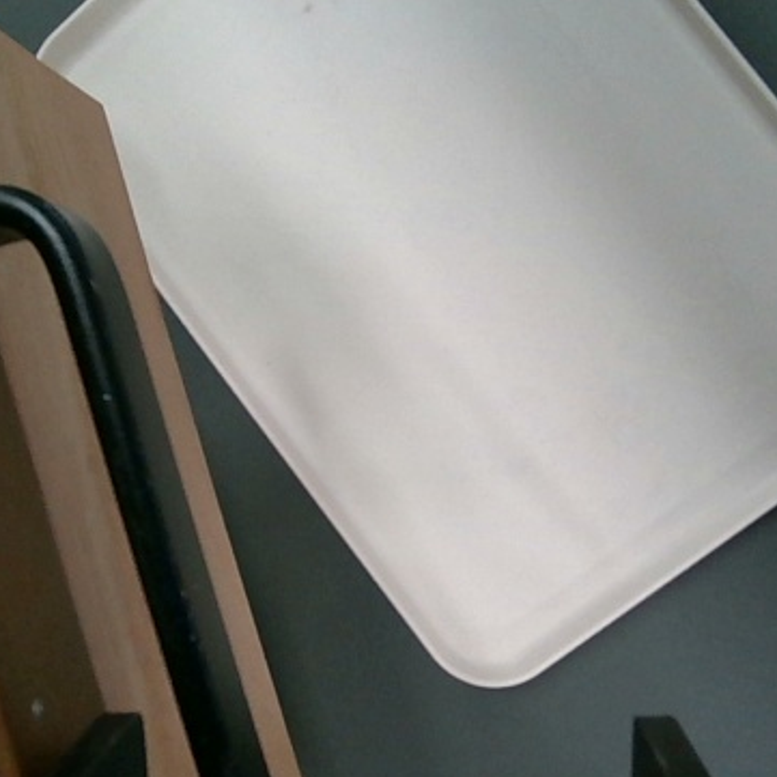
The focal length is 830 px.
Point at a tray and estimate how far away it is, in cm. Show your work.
Position in the image: (511, 252)
Opposite edges: (238, 392), (719, 33)
Apparent size = √((719 − 238)² + (392 − 33)²) = 600 px
Actual size ≈ 27.7 cm
Distance from the camera = focal length × actual size / apparent size = 830 × 27.7 / 600 = 38.3 cm
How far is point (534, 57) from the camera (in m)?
0.382
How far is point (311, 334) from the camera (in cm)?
40.4
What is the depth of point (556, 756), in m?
0.398
